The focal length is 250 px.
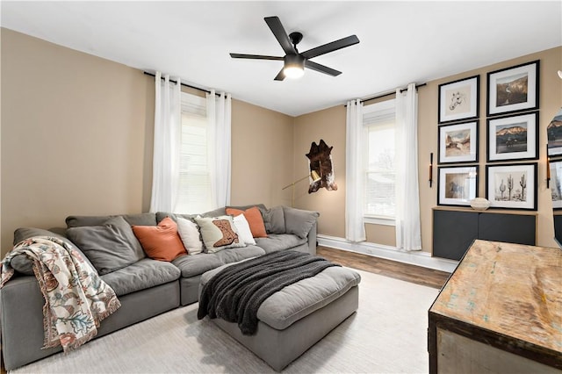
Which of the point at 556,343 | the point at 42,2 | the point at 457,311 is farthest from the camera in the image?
the point at 42,2

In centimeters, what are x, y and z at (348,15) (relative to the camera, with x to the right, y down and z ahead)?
(60, -154, 227)

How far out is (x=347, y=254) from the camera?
4.47 metres

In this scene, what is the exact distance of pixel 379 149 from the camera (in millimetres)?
4391

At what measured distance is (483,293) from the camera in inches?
35.6

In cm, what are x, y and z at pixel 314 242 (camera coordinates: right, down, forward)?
(55, 91, 413)

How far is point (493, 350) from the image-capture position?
0.66m

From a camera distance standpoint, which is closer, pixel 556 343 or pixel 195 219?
pixel 556 343

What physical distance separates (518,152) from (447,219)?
1.11 metres

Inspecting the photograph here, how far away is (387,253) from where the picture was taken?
4.20m

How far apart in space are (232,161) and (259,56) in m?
2.25

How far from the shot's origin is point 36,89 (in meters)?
2.63

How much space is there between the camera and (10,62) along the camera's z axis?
8.19 ft

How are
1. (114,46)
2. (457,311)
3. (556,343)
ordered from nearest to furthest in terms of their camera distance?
(556,343), (457,311), (114,46)

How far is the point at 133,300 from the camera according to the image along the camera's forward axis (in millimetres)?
2197

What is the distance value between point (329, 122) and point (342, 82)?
49.7 inches

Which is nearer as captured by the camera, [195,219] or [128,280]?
[128,280]

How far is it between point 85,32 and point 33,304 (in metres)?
2.51

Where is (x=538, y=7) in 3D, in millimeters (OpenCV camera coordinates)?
(2193, -1528, 2156)

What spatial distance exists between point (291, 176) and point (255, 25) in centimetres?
347

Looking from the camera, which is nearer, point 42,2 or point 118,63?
point 42,2

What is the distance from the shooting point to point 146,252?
2.73 m

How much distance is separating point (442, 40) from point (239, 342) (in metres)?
3.48
